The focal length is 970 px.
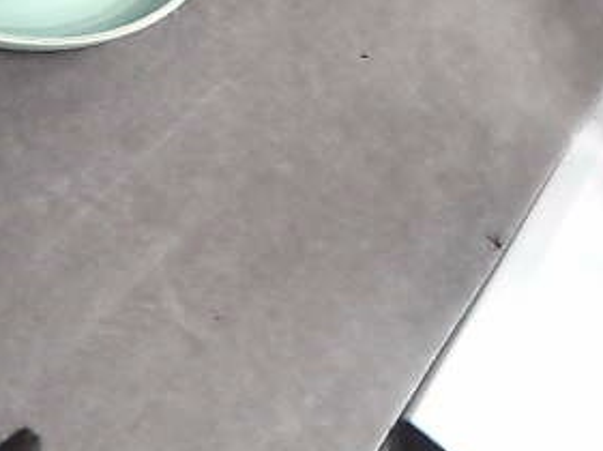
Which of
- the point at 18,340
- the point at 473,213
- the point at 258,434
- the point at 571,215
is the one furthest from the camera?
the point at 571,215

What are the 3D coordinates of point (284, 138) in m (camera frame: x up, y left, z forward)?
(0.038, 0.007, 0.421)

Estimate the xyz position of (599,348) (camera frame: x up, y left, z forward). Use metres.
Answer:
(-0.057, -0.136, 0.464)

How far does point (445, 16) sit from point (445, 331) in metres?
0.174

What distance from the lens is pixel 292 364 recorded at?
14.90 inches

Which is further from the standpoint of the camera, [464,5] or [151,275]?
[464,5]

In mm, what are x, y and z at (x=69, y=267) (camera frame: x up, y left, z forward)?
(-15, 84, 346)

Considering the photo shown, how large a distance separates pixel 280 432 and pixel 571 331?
165 mm

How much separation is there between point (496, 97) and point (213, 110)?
0.164 metres

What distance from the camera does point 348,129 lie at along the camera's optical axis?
0.442 metres

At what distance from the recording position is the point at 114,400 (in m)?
0.335

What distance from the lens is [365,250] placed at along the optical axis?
419mm

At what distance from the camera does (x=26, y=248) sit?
0.341 m

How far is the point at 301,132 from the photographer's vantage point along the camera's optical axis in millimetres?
428

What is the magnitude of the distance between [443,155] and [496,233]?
0.044m

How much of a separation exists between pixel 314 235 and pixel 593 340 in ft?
0.486

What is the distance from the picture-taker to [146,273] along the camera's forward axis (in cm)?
36.1

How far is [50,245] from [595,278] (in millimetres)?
268

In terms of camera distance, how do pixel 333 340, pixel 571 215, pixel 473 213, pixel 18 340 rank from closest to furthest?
pixel 18 340 → pixel 333 340 → pixel 473 213 → pixel 571 215

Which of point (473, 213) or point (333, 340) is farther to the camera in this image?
point (473, 213)

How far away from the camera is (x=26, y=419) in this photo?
317mm

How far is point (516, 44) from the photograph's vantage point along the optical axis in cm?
52.6
